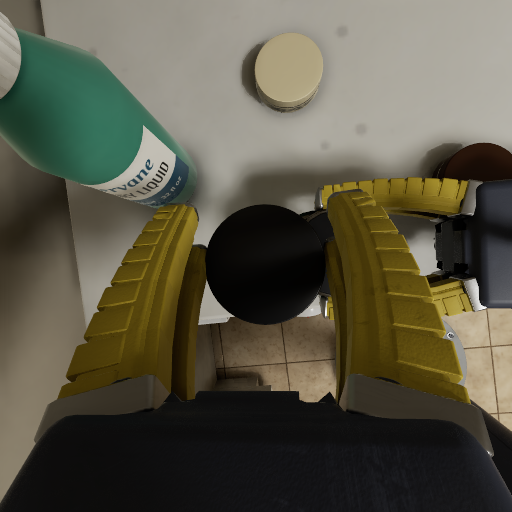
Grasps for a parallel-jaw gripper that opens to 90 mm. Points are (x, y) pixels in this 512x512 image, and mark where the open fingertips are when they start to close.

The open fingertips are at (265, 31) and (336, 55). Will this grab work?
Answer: No

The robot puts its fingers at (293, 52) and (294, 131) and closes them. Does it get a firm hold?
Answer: No

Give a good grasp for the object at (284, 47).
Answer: [[249, 79], [327, 78]]

